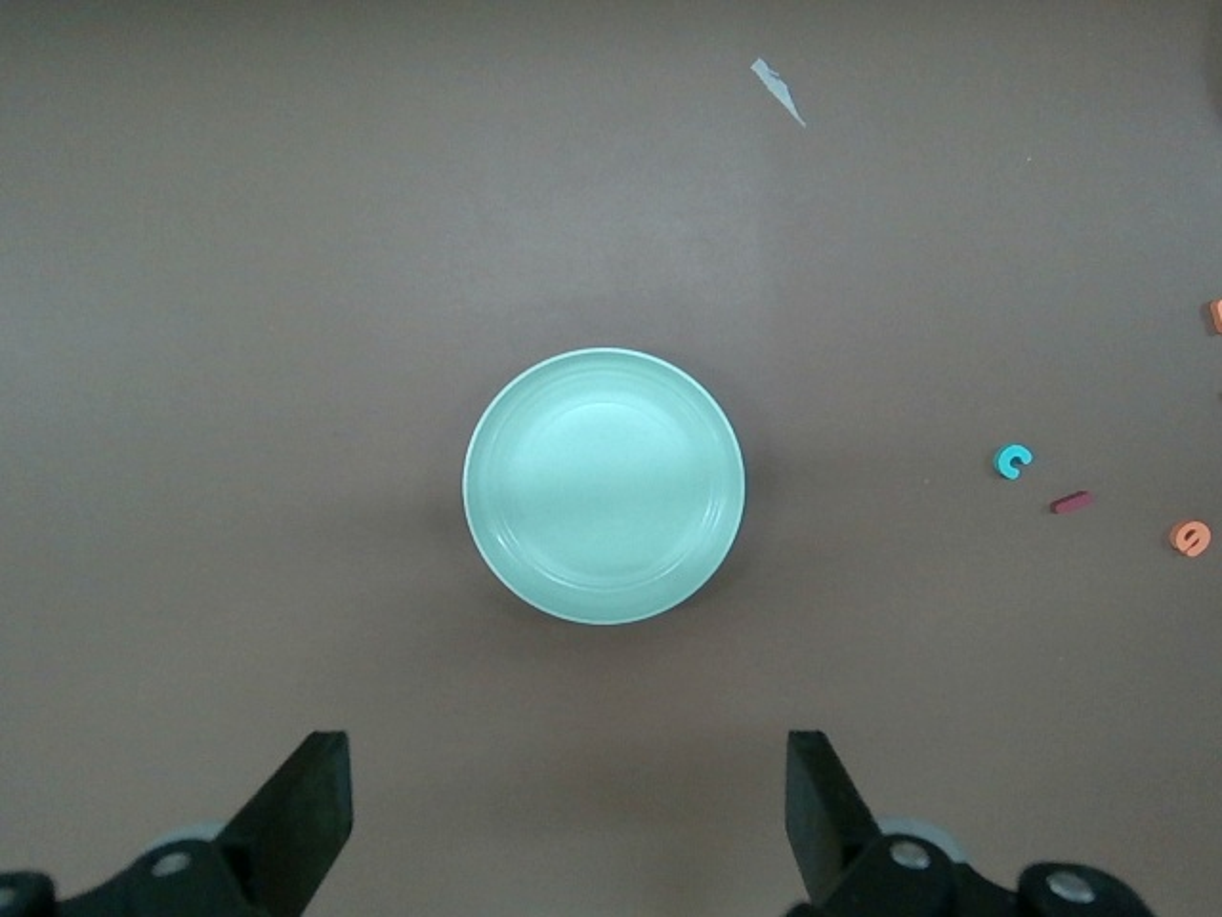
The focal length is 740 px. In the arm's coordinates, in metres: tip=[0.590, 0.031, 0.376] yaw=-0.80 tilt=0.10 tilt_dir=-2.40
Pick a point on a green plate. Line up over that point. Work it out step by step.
Green plate: pixel (604, 482)
Spot straight below the gripper: (603, 455)
Error right in the picture: about 0.000 m
Error up in the picture: about -0.021 m
Picture right, in the arm's axes = (cos(yaw), sin(yaw)) = (cos(-0.80), sin(-0.80)) = (0.697, -0.717)
Picture up, in the arm's axes = (-sin(yaw), cos(yaw)) = (0.717, 0.697)
Move = error right * picture right + error up * picture up = 0.000 * (0.697, -0.717) + (-0.021) * (0.717, 0.697) = (-0.015, -0.015) m
Target = tip + move = (0.590, 0.031) + (-0.015, -0.015) = (0.575, 0.016) m
Length of the move = sqrt((-0.015)^2 + (-0.015)^2) = 0.021 m
Lined up to begin with (within 0.02 m)? 0.021 >= 0.02, so no
